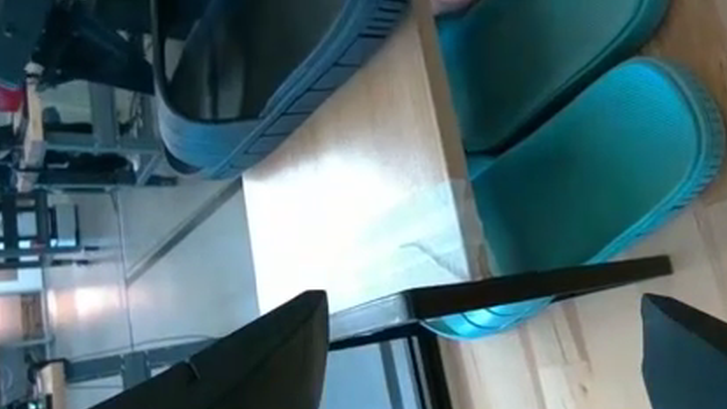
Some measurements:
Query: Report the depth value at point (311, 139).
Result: around 12.5 inches
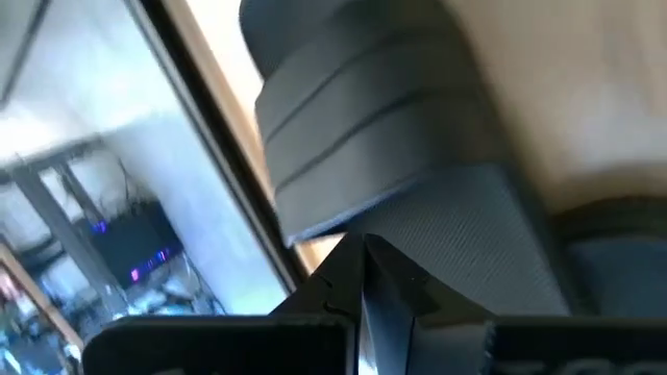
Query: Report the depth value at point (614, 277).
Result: around 6.1 inches
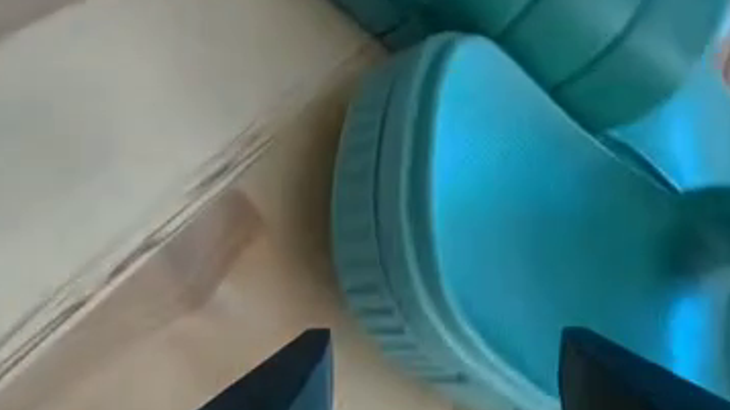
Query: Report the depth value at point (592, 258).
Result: around 7.2 inches
